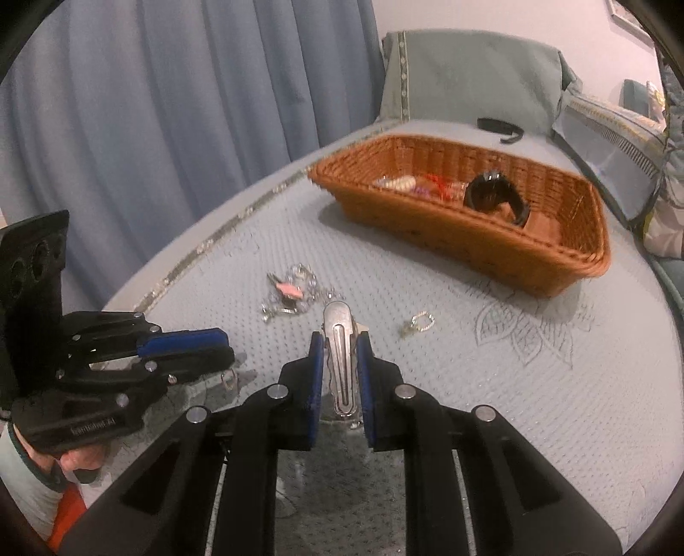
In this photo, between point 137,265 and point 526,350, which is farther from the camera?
point 137,265

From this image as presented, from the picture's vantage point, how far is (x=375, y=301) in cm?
20.1

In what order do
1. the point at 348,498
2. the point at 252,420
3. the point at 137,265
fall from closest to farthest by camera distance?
the point at 252,420 → the point at 348,498 → the point at 137,265

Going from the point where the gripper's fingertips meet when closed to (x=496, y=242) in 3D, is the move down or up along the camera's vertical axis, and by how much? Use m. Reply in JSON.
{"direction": "up", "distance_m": 0.059}

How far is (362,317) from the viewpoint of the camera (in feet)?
0.627

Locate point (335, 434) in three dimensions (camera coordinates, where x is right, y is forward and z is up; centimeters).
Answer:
(-0.4, 13.1, -8.9)

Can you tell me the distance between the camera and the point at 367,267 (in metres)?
0.231

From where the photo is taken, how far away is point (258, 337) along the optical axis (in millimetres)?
192

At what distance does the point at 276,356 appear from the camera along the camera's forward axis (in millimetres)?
177

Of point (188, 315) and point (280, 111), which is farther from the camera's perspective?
point (280, 111)

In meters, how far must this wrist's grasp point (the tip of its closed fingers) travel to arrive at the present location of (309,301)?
0.087

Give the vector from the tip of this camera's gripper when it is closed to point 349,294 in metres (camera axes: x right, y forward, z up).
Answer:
(0.005, 0.081, 0.023)

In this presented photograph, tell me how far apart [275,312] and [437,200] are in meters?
0.152

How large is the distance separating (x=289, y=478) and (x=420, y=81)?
4.031 feet

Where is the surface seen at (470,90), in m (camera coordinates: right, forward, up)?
(0.510, 0.752, 0.743)

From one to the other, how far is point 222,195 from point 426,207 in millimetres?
528

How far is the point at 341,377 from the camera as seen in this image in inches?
4.51

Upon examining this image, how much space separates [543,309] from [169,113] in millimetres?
676

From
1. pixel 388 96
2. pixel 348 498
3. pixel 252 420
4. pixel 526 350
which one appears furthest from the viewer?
pixel 388 96

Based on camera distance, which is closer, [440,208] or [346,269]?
[440,208]

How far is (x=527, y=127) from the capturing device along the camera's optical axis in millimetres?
699

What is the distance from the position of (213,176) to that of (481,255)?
561mm

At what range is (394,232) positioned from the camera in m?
0.249

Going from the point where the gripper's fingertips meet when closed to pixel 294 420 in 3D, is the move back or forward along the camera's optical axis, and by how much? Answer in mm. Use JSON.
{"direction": "back", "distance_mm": 59}

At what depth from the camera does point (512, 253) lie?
0.504 ft

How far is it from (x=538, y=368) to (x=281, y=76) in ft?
2.761

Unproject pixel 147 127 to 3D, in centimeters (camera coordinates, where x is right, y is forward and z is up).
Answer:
(-37.3, 33.7, 28.8)
